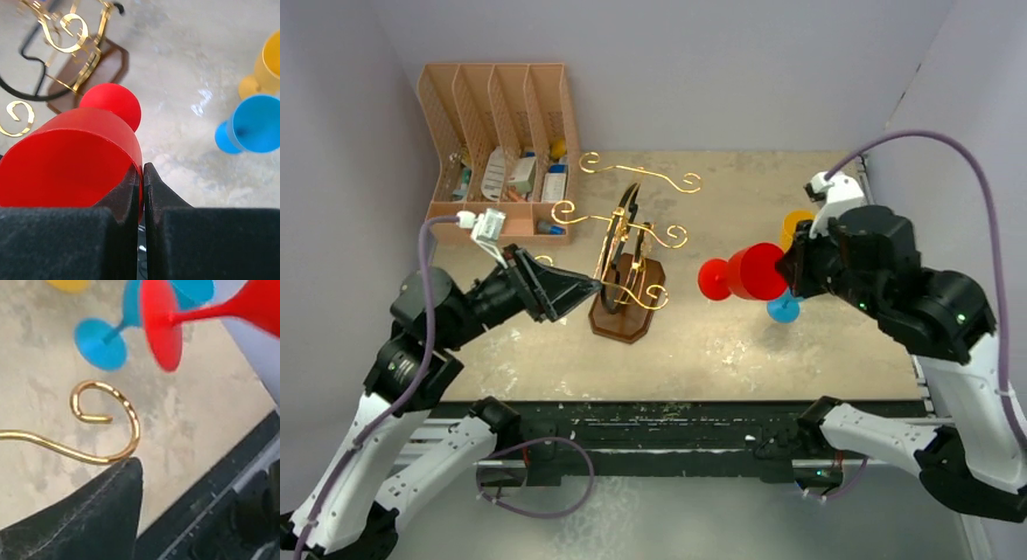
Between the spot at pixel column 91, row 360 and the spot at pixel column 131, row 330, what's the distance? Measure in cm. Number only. 9.5
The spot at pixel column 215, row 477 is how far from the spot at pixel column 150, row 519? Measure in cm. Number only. 13.1
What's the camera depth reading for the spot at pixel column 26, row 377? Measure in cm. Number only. 60.4
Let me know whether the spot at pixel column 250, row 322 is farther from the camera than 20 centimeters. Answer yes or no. yes
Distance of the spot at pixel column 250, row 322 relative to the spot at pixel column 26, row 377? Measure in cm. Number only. 31.3
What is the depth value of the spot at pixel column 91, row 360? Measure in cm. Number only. 66.5
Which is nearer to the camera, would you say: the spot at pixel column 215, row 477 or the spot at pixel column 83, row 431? spot at pixel column 83, row 431
